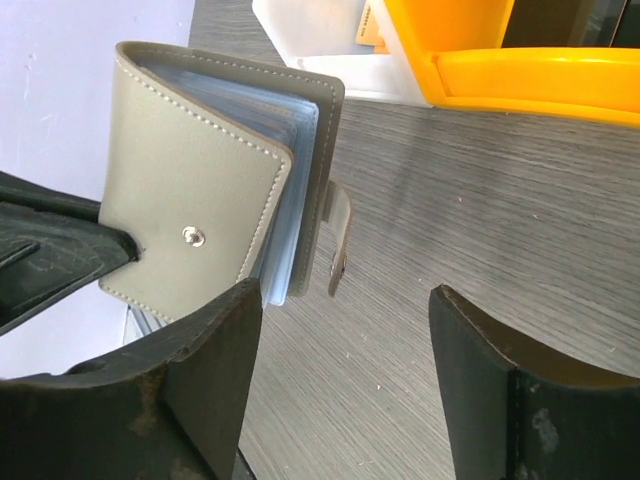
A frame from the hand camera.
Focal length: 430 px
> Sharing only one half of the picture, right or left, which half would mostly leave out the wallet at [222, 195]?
right
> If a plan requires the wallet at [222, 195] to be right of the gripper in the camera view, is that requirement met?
no
